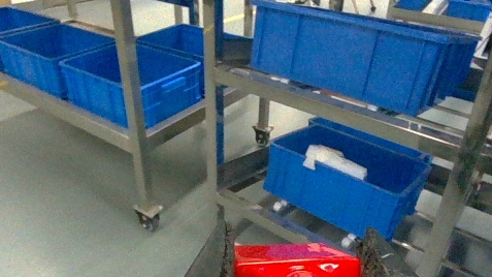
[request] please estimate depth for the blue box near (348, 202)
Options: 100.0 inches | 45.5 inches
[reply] 45.5 inches
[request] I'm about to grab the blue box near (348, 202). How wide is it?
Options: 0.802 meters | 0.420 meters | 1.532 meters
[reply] 0.420 meters
